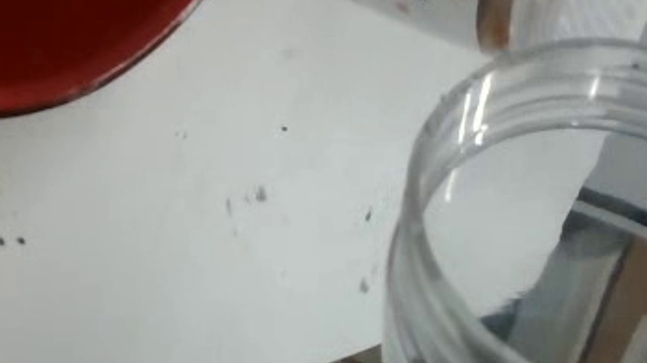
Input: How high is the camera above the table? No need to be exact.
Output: 0.25 m
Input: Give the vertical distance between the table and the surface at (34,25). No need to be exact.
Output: 0.04 m
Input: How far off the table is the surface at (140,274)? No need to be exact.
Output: 0.00 m
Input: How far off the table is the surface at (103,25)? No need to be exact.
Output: 0.05 m
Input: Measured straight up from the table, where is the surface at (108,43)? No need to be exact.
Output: 0.06 m
